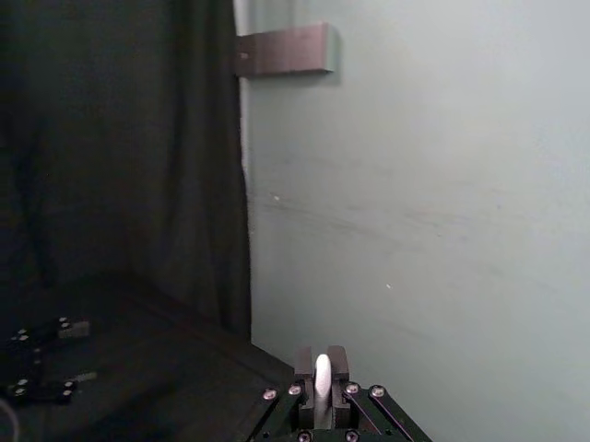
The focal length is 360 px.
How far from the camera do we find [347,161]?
77.7 centimetres

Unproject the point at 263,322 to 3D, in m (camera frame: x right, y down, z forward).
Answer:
(-0.092, 0.298, 1.065)

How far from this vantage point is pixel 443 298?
0.71m

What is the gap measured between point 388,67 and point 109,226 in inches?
28.24

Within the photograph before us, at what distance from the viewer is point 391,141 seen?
0.71m

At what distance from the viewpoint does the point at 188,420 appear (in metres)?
0.48

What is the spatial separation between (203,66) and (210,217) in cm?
37.4

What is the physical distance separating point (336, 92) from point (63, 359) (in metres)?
0.70

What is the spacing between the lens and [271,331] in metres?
1.05

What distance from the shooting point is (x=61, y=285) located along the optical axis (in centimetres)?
82.8

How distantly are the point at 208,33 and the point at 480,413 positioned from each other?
100.4 centimetres

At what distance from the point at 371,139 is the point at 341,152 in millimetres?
75

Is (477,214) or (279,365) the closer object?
(279,365)

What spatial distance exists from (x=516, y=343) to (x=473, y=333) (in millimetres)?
72

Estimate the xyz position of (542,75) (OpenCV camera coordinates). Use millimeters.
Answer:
(371, -218, 538)

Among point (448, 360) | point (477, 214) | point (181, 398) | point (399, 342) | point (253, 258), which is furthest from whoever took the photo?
point (253, 258)

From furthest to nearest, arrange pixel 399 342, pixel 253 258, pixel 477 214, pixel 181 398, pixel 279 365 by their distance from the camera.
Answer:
pixel 253 258
pixel 399 342
pixel 477 214
pixel 279 365
pixel 181 398

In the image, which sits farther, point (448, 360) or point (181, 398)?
point (448, 360)

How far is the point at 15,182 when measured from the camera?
0.72 metres

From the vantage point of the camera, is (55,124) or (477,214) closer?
(477,214)

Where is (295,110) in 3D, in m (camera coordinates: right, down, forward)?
(0.002, -0.256, 0.833)

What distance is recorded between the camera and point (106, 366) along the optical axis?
579 mm

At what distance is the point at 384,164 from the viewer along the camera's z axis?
72.5 centimetres
